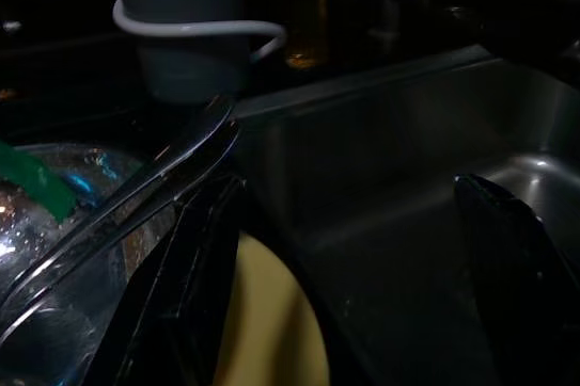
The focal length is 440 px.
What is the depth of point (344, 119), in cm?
48.4
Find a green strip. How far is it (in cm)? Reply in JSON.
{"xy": [15, 172], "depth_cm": 19.5}
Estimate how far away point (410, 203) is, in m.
0.571
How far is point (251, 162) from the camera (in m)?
0.412
